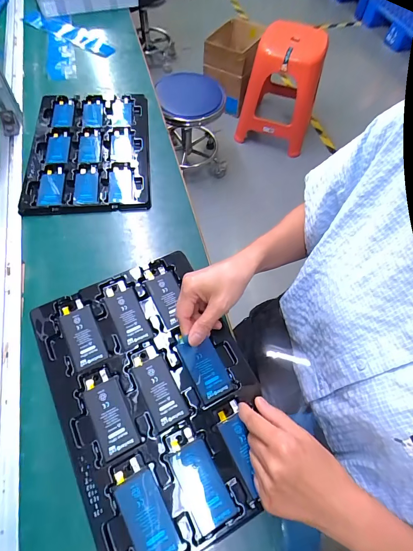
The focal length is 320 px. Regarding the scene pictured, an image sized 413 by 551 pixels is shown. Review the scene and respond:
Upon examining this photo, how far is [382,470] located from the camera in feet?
0.980

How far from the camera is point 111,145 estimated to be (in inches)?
25.33

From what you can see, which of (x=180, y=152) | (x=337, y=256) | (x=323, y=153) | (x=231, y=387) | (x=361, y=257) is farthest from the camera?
(x=323, y=153)

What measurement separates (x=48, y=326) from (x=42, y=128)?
1.465 ft

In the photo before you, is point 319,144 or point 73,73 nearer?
point 73,73

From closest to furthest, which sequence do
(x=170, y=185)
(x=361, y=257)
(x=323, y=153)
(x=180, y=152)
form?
(x=361, y=257), (x=170, y=185), (x=180, y=152), (x=323, y=153)

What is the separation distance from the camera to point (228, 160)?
155.0 centimetres

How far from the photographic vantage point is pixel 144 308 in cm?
44.2

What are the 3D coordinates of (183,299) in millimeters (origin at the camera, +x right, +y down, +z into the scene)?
(-28, 30, 387)

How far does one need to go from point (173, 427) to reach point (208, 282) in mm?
176

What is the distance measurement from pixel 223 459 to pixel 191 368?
0.354ft

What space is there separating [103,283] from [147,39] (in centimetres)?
210.2

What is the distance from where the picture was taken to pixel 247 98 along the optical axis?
147.7 cm

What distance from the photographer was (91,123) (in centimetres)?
68.1

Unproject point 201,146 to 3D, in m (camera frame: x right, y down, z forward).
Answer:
(-0.026, -0.664, 1.634)

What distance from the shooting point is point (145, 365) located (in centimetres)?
40.5

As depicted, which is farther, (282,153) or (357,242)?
(282,153)

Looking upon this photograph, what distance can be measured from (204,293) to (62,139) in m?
0.486

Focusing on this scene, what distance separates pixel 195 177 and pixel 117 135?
2.931ft

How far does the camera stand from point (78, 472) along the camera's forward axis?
0.340 metres

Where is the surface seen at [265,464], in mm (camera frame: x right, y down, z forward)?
(56, 178, 299)

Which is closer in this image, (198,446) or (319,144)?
(198,446)

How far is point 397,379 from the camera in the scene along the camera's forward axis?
0.271 metres
